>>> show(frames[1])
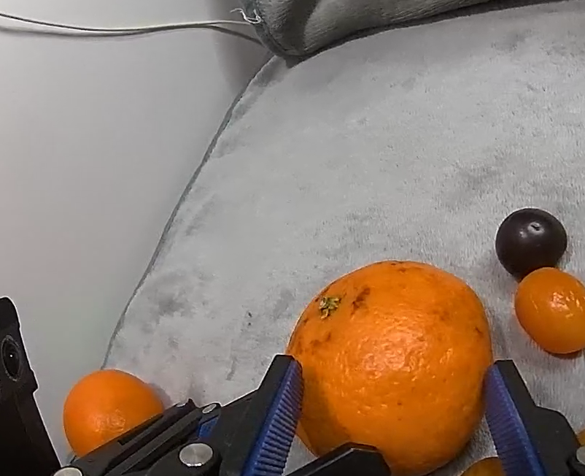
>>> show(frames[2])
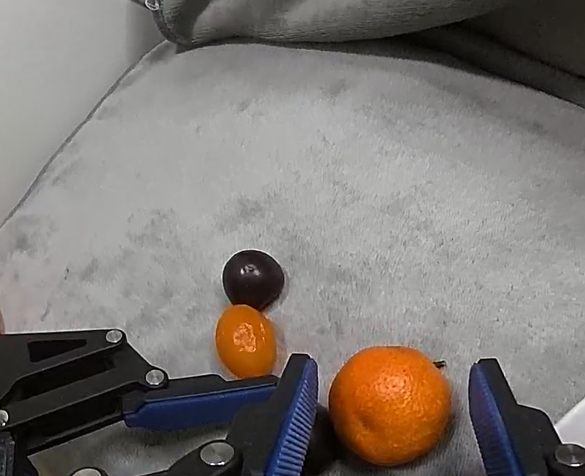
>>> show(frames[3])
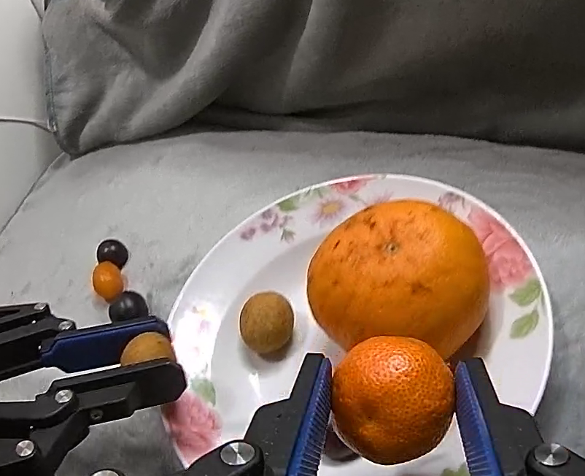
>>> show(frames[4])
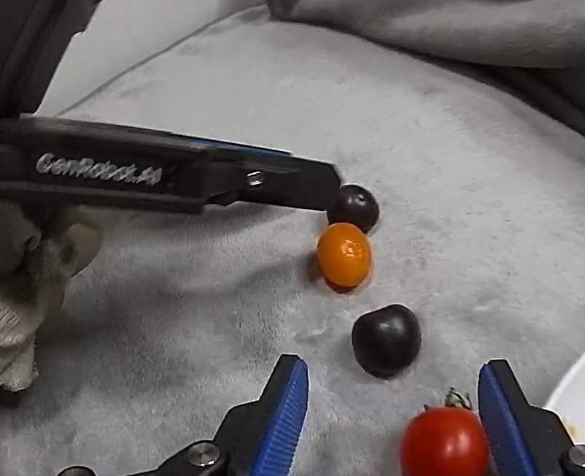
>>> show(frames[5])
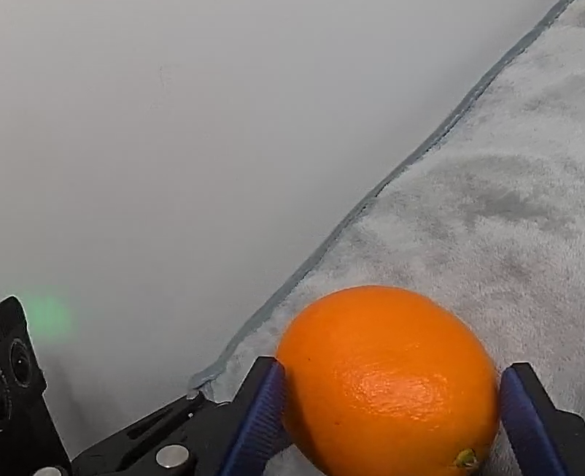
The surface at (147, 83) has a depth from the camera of 184 millimetres.
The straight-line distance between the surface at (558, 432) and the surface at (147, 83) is 195 millimetres.
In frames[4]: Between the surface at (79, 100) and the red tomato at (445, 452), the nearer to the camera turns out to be the red tomato at (445, 452).
